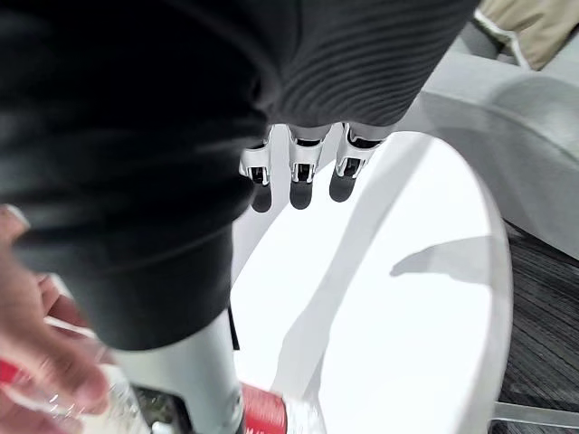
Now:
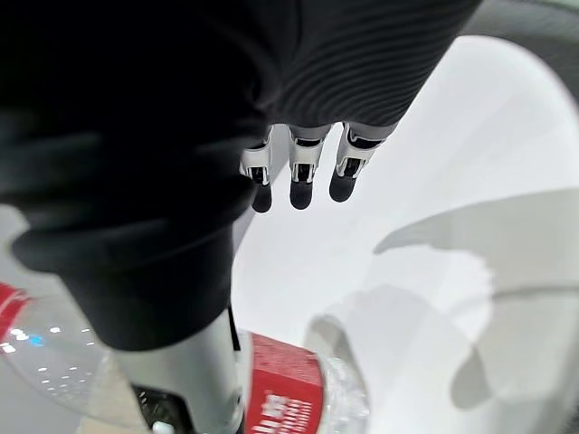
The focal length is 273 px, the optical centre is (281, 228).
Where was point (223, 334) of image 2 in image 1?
on the gripper
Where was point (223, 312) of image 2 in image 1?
on the gripper
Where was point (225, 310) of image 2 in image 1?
on the gripper
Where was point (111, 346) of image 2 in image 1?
on the gripper
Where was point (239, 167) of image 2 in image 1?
on the gripper
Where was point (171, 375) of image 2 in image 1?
on the gripper
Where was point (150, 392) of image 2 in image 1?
on the gripper
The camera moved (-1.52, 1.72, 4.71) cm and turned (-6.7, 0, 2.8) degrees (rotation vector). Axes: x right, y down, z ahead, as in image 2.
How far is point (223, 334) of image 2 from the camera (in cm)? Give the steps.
In image 1: it moves with the camera, so can't triangulate
Estimated depth: about 7.8 cm
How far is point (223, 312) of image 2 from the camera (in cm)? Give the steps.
In image 1: it moves with the camera, so can't triangulate
Estimated depth: about 7.5 cm
